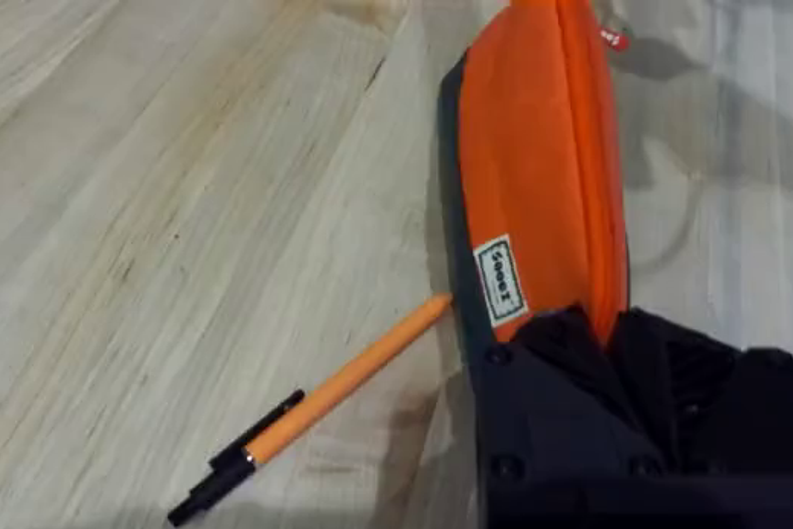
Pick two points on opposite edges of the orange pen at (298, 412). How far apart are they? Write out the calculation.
Actual size ≈ 14.3 cm
Edge pixels: (167, 519), (446, 293)
Size in the image = √((446 - 167)² + (519 - 293)²) = 359 px
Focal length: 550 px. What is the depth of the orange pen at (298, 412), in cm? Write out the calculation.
Distance = focal length × actual size / size in the image = 550 × 14.3 / 359 = 21.9 cm
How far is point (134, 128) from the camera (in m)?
0.27
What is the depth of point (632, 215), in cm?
33.7
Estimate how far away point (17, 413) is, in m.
0.20
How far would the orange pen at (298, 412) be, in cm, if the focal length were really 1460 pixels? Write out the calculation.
Distance = focal length × actual size / size in the image = 1460 × 14.3 / 359 = 58.2 cm
